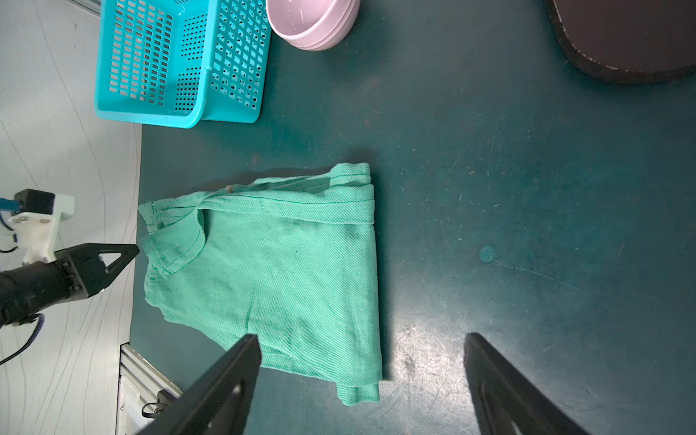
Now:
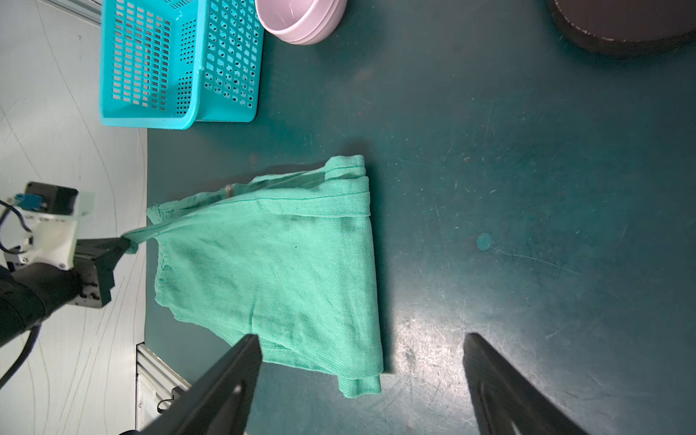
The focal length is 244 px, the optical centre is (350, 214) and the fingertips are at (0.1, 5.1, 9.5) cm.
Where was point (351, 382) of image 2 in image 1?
[350, 389]
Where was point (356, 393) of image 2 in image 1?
[355, 400]
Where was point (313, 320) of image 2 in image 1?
[312, 325]
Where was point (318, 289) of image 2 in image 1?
[319, 295]
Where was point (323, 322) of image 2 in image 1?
[323, 328]
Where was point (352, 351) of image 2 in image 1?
[352, 358]
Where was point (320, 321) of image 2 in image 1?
[320, 327]
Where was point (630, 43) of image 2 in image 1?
[632, 73]
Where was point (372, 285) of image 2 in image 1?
[374, 293]
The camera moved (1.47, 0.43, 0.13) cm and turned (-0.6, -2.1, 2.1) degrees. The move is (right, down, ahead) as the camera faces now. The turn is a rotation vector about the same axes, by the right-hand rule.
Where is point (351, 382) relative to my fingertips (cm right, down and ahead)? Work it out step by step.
In image 1: (350, 389)
Lens distortion: small
Corrected for the turn = (350, 389) rotated by (0.6, 2.1, -2.1) degrees = (365, 385)
Parallax in x = 365 − 351 = 14 px
Pixels from centre = 365 − 350 = 15 px
Depth = (focal length × move right − pixels from centre × move ahead) ÷ parallax = (244 × 1.47 − 15 × 0.13) ÷ 14 = (358.68 − 1.95) ÷ 14 = 356.73 ÷ 14 = 25.5 cm
Right of the camera ≈ 0.1 cm
Down from the camera ≈ 16.4 cm
Offset = (right, down, depth) − fingertips = (0.1, 16.4, 25.5) − (0.1, 5.1, 9.5) = (0.0, 11.3, 16.0) cm
Is that point where the fingertips would close? no
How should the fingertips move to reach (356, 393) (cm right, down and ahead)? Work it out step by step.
In image 1: (355, 400)
Lens distortion: small, but non-square pixels can throw off triangulation
Depth ≈ 26.0 cm
Right of the camera ≈ 0.6 cm
Down from the camera ≈ 17.8 cm
Offset = (right, down, depth) − fingertips = (0.6, 17.8, 26.0) − (0.1, 5.1, 9.5) = (0.5, 12.7, 16.5) cm
Is that point where the fingertips would close? no
